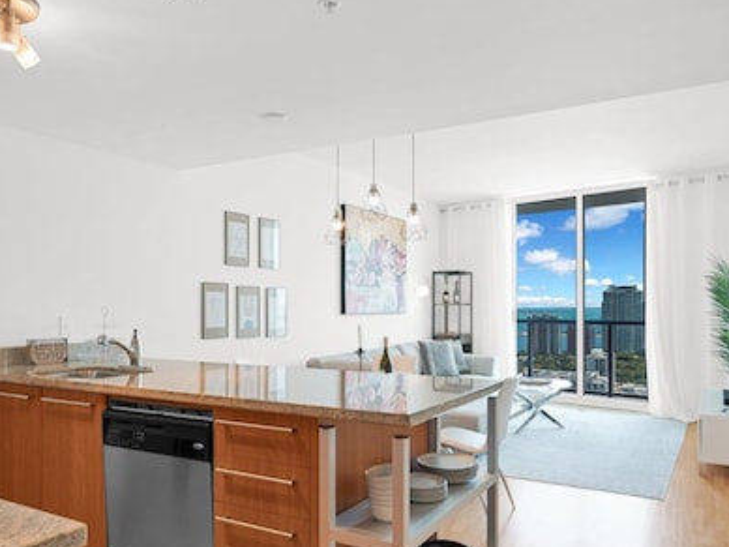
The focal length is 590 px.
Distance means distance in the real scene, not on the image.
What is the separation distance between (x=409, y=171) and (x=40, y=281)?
394 centimetres

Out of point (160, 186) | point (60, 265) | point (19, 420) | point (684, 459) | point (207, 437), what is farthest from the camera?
point (684, 459)

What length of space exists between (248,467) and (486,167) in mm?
4721

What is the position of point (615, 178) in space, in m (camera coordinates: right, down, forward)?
(2.75, -1.02, 6.70)

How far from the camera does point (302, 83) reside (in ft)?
8.68

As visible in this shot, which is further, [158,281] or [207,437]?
[158,281]

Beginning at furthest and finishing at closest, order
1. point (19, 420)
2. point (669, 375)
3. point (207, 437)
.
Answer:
1. point (669, 375)
2. point (19, 420)
3. point (207, 437)

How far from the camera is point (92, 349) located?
338 centimetres

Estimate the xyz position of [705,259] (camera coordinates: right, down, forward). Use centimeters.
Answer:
(358, -13, 638)

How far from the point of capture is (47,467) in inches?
102

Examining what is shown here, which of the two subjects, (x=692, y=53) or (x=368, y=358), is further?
(x=368, y=358)

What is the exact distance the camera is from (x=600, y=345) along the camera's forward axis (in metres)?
7.20

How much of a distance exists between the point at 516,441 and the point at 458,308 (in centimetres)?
285

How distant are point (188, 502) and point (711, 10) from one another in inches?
99.3

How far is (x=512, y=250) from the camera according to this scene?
7.78 m

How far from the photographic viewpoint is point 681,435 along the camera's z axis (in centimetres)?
564

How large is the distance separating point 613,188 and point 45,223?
19.9 ft

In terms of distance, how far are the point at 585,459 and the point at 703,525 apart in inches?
54.8

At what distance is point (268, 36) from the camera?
218 cm

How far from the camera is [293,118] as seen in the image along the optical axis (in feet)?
10.2

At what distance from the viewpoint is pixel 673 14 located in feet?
6.79

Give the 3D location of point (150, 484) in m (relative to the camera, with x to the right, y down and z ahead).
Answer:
(-0.86, 0.85, 2.29)

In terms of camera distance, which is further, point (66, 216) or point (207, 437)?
point (66, 216)
